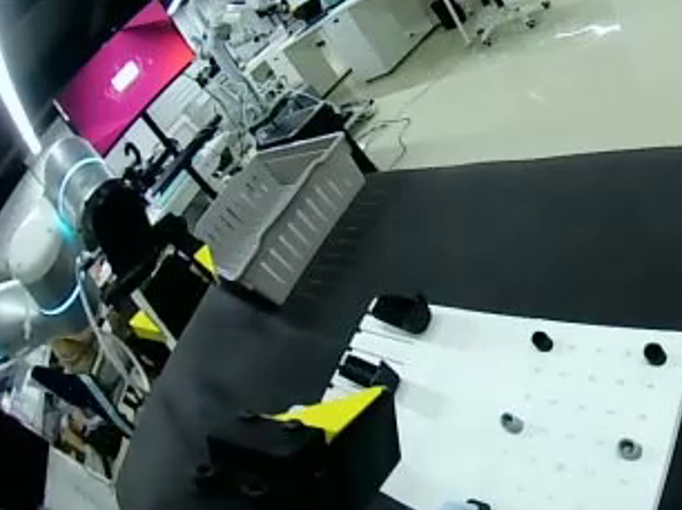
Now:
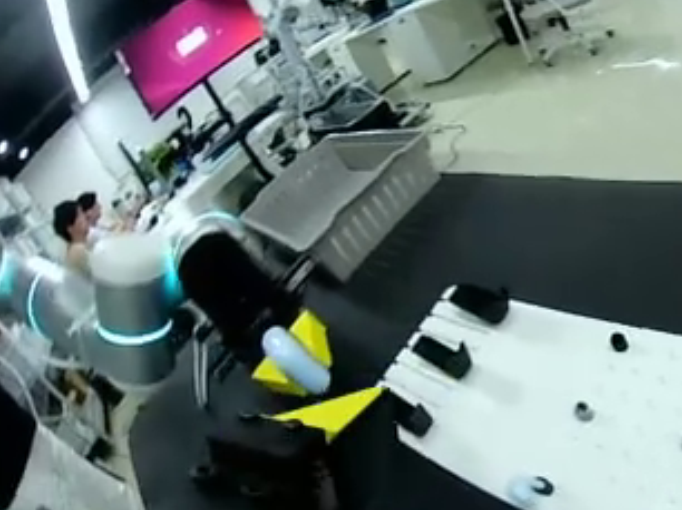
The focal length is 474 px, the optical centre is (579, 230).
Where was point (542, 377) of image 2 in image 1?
[468, 387]
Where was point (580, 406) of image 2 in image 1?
[506, 417]
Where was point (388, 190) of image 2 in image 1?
[312, 202]
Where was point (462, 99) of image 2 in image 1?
[405, 90]
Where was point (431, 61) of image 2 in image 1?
[370, 56]
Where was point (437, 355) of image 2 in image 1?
[362, 374]
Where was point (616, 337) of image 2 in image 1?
[538, 335]
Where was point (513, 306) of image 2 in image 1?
[436, 312]
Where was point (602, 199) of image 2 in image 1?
[523, 181]
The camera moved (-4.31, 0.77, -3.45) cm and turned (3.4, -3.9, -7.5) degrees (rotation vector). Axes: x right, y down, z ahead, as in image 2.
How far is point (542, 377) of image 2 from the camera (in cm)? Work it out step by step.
Same point in image 1: (468, 387)
Lens distortion: too large to triangulate
Estimated depth ≈ 34.5 cm
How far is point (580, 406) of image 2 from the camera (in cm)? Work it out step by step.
Same point in image 1: (506, 417)
Lens distortion: too large to triangulate
Estimated depth ≈ 30.5 cm
